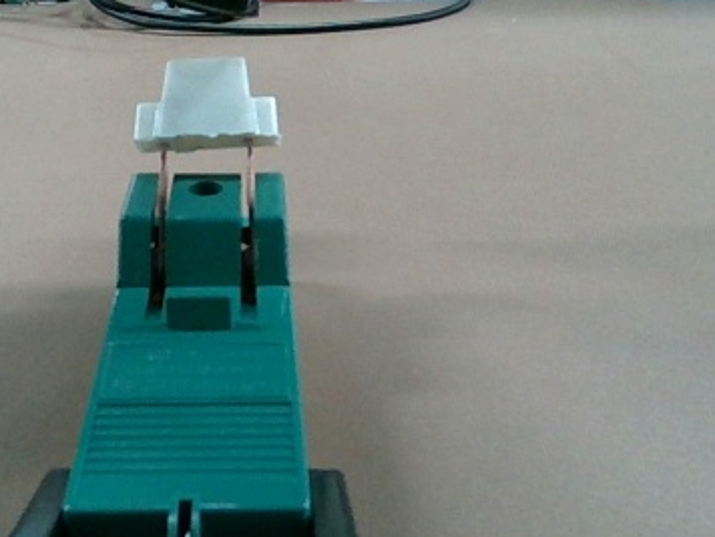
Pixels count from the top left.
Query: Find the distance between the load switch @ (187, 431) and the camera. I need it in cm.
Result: About 14.6 cm.
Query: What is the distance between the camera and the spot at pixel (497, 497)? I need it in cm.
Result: About 17.8 cm.
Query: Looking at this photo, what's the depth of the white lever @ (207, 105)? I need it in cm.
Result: About 20.6 cm.
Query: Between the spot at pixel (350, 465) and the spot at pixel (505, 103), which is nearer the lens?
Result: The spot at pixel (350, 465).
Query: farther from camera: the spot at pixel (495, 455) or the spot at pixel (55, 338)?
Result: The spot at pixel (55, 338).
